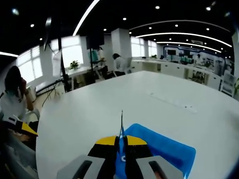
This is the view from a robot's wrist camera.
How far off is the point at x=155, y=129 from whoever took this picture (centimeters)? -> 22.6cm
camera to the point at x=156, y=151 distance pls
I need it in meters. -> 0.150m
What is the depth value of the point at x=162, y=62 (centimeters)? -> 239.4cm
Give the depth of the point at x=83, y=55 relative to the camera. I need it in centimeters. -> 383.0cm
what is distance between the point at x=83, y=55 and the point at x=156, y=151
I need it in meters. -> 4.562m
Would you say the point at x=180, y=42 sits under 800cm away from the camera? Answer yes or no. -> yes
